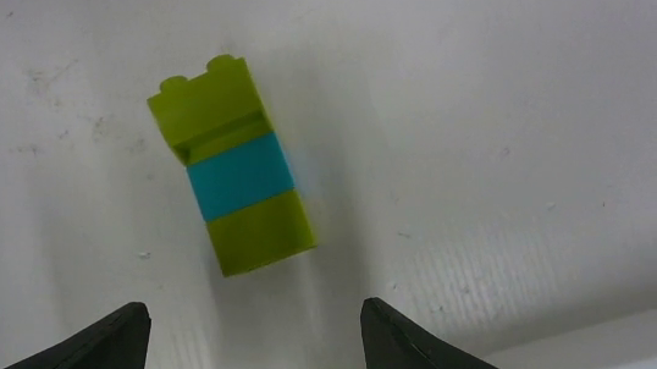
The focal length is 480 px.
> aligned with the lime brick located at [266, 232] within 3 cm?
1: No
2: Yes
2: Yes
> Is the green-and-teal lego located at [213, 120] left or right of the gripper, and by how much?
1.2 cm to the left
> Is the green-and-teal lego located at [213, 120] beyond where the jaws end up after a 6.6 cm advance along their pointing direction?
1: No
2: Yes
1: No
> Determine the axial distance between the fingertips and the lime brick located at [266, 232].
1: 2.0 cm
2: 8.6 cm
3: 1.0 cm
4: 4.2 cm
1: 2.0 cm
